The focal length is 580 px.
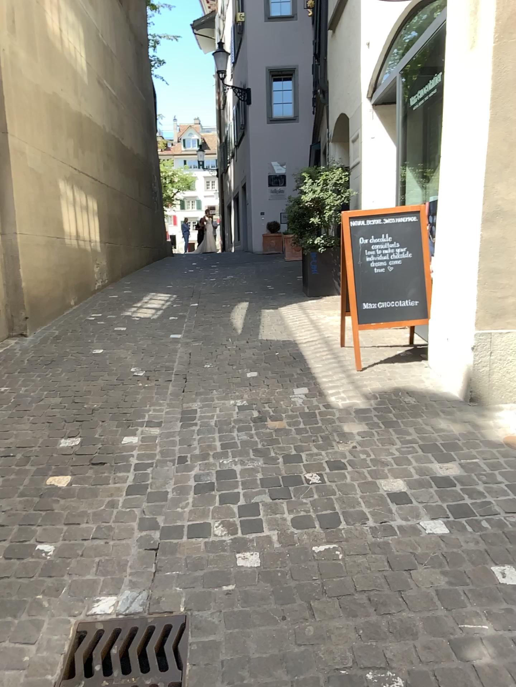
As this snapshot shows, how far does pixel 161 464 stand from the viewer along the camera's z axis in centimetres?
297

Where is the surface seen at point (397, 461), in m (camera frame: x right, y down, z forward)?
(0.70, 0.61, 2.90)

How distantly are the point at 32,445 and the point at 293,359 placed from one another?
2.16 metres

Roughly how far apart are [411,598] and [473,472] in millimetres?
968

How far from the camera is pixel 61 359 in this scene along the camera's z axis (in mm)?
4715

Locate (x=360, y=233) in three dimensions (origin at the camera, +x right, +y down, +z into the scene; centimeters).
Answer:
(85, -91, 486)

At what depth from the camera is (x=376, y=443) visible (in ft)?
10.2

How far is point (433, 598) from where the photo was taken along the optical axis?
197cm

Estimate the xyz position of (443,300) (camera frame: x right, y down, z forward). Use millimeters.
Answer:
(1177, -261, 3672)

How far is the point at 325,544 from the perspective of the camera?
7.49 ft

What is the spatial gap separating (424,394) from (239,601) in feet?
7.02

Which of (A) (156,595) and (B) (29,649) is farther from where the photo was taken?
(A) (156,595)

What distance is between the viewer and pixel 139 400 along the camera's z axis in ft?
12.7

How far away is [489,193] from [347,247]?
1.25m

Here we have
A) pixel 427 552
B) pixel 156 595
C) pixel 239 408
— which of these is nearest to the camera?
pixel 156 595

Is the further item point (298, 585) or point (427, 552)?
point (427, 552)

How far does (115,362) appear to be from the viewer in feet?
15.4

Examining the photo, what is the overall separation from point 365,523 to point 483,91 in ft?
8.28

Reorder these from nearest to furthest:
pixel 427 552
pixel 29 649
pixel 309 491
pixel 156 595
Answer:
pixel 29 649 → pixel 156 595 → pixel 427 552 → pixel 309 491

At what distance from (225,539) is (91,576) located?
0.53 meters

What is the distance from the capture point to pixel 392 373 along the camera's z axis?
4.18 meters

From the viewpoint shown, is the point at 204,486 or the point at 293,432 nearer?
the point at 204,486

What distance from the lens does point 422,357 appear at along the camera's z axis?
4520mm
